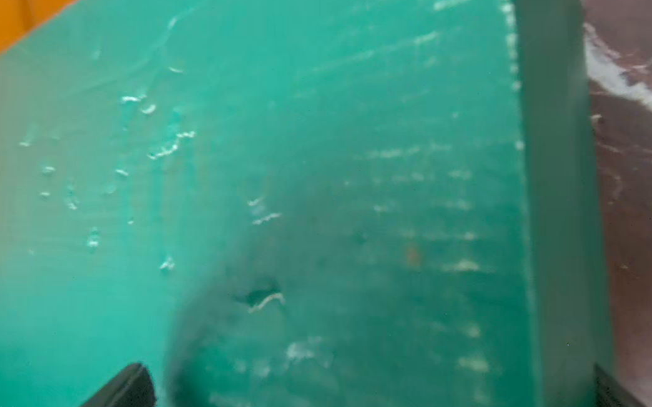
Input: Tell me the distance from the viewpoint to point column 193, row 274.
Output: 11.1 centimetres
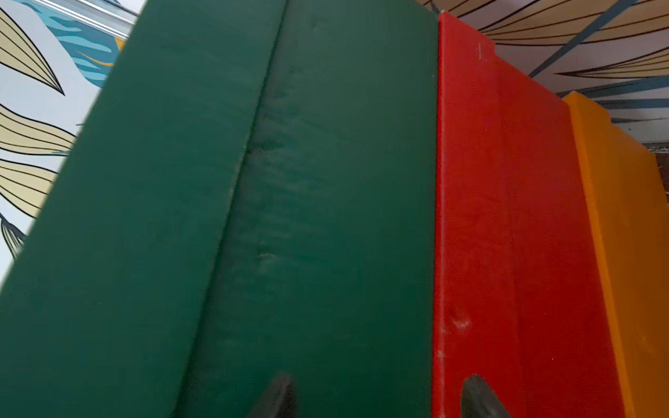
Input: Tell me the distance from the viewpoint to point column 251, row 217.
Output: 10.8 centimetres
